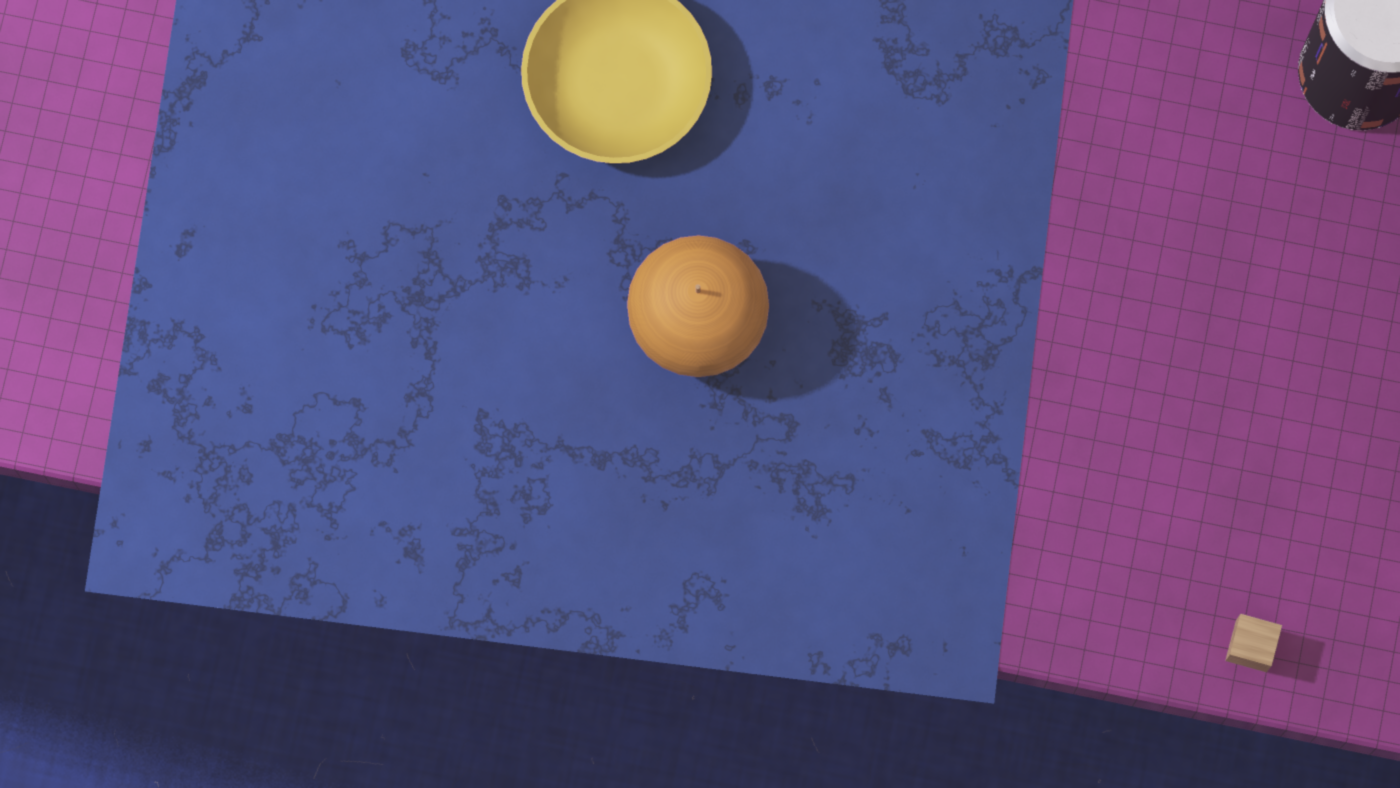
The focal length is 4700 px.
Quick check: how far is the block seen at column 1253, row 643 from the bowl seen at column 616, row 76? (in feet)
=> 1.5
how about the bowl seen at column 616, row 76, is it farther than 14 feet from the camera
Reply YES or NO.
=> NO
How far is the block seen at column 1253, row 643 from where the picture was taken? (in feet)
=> 8.0
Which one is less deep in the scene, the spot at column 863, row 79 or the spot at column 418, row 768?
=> spot at column 863, row 79
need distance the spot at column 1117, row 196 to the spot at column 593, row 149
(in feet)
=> 0.9
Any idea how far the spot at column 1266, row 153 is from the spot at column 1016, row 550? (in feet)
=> 0.8
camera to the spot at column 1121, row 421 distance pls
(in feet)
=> 8.2
